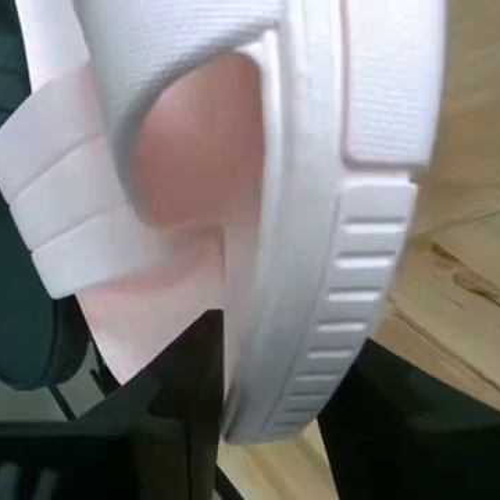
[request] tool tip to the strap-up pink slide located at (210, 152), distance please
Use centimeters.
[reply] 4.9 centimetres.
